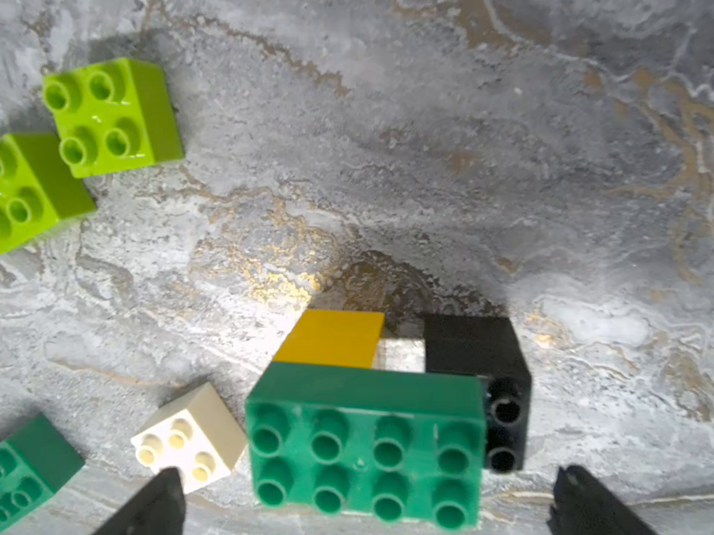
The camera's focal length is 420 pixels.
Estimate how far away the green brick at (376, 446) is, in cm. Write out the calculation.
Actual size: about 5.7 cm
Edge pixels: (249, 437), (482, 454)
Apparent size = sqrt((482 - 249)^2 + (454 - 437)^2) = 234 px
Depth = focal length * actual size / apparent size = 420 * 5.7 / 234 = 10.2 cm
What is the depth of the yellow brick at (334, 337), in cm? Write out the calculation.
Actual size: about 2.9 cm
Edge pixels: (288, 335), (378, 340)
Apparent size = sqrt((378 - 288)^2 + (340 - 335)^2) = 90 px
Depth = focal length * actual size / apparent size = 420 * 2.9 / 90 = 13.5 cm
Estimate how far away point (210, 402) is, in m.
0.177
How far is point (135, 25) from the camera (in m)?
0.148
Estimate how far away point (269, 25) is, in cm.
14.3
